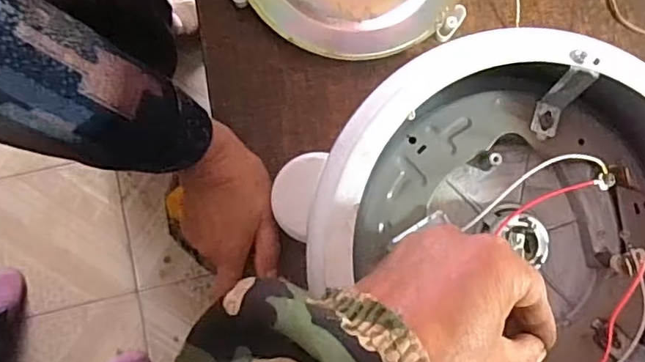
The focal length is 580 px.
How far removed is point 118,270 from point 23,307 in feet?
0.531

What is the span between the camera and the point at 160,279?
1.236m

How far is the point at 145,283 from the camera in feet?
4.008

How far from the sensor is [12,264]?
116.5 cm

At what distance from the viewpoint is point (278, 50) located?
0.502 meters

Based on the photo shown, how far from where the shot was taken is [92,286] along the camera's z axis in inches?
47.54

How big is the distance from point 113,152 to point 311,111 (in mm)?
165

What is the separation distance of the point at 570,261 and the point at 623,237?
38 mm

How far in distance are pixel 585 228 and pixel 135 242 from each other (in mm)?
1006

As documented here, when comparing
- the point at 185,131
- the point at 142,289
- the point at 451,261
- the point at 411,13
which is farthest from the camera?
the point at 142,289

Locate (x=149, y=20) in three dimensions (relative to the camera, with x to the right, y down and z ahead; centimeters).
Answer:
(-16.0, -15.3, 56.9)

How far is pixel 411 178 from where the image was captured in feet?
1.189

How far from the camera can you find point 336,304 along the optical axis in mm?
267

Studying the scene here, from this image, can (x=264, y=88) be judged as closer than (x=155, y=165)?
No

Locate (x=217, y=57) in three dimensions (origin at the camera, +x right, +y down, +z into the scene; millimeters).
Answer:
(-86, -105, 500)

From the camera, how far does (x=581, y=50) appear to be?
0.307 meters

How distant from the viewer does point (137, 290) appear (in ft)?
4.003

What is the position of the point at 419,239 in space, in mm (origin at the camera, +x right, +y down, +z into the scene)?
(50, 29, 292)

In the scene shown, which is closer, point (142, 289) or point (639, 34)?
point (639, 34)

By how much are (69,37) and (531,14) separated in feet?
1.233

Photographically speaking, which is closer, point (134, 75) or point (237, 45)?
point (134, 75)

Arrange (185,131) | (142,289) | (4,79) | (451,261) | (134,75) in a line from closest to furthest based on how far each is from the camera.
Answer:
(451,261)
(4,79)
(134,75)
(185,131)
(142,289)

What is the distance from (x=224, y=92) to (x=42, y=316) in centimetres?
86.6
